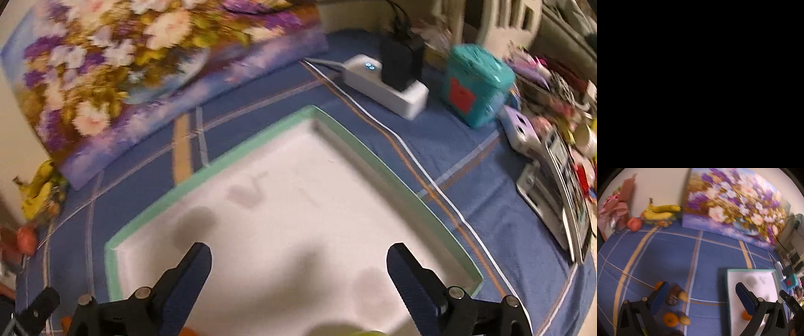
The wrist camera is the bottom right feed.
Input: Does the camera see the white tray near [727, 284] at a greater distance than the flower painting near [732, 206]?
a: Yes
b: No
Output: b
Input: Work out which of the spot at pixel [755, 263] and the spot at pixel [709, 310] is closer to the camera.
a: the spot at pixel [755, 263]
b: the spot at pixel [709, 310]
Output: b
Input: Give me the depth of the spot at pixel [761, 235].
a: 33.4 centimetres
b: 58.4 centimetres
c: 19.1 centimetres
d: 11.0 centimetres
Output: a
Input: How far away does the spot at pixel [649, 280] sit from the point where this was shot?
a: 29.8 centimetres
b: 77.3 centimetres
c: 48.0 centimetres
d: 18.5 centimetres
Output: d
